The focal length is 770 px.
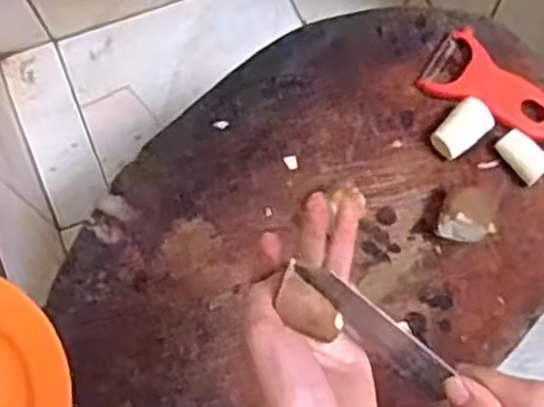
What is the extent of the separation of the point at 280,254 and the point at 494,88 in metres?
0.298

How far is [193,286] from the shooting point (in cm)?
58.0

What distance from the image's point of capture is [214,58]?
97.4 cm

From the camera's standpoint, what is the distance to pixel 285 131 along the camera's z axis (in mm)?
616

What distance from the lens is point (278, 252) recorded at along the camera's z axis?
1.314 ft

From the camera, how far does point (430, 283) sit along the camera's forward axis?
1.869 feet

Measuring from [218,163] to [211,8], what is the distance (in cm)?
44.3

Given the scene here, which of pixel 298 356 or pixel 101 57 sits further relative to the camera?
pixel 101 57

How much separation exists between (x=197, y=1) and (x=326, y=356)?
724 mm

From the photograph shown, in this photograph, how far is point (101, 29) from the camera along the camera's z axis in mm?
980

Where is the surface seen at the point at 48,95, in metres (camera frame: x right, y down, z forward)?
(-0.271, -0.130, 0.962)

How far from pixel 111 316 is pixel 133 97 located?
448mm

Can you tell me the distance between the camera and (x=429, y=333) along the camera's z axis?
21.94 inches

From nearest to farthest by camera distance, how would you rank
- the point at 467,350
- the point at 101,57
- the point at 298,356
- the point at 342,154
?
1. the point at 298,356
2. the point at 467,350
3. the point at 342,154
4. the point at 101,57

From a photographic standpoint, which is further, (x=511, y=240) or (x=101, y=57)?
(x=101, y=57)

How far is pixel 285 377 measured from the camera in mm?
330

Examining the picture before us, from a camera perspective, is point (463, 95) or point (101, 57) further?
point (101, 57)

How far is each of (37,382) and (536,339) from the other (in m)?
1.012

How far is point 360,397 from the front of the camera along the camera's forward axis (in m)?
0.352

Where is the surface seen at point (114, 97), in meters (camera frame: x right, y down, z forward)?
(-0.191, -0.130, 0.964)

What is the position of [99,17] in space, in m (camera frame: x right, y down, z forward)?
(-0.211, -0.229, 0.976)

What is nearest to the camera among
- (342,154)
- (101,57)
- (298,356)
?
(298,356)

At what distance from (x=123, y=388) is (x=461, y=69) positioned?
36.2cm
